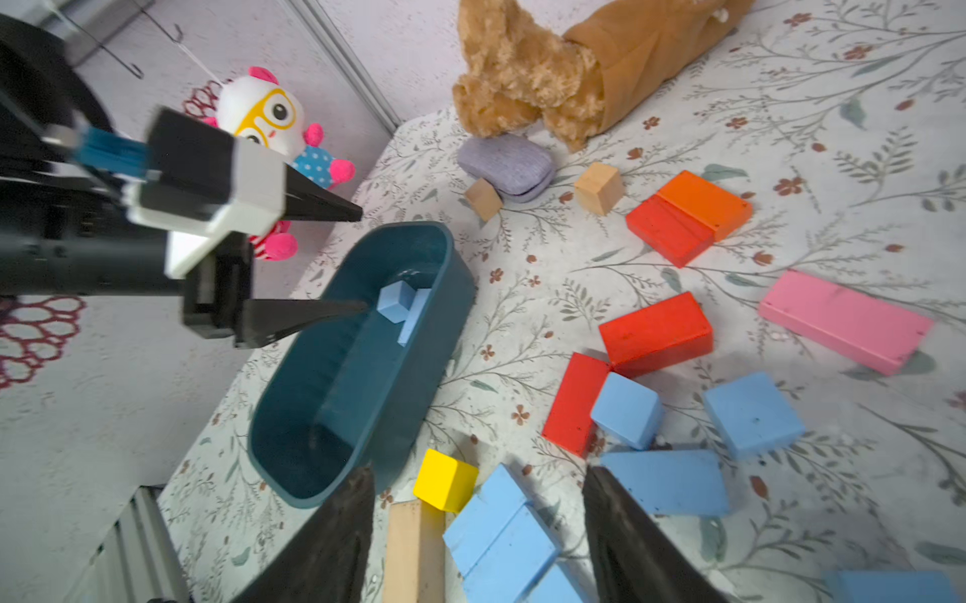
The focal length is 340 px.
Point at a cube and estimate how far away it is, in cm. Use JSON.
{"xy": [395, 307], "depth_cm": 35.8}
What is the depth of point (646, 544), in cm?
6.6
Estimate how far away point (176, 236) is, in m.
0.180
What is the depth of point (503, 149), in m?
0.380
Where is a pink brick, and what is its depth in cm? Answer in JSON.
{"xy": [844, 320], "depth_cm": 17.9}
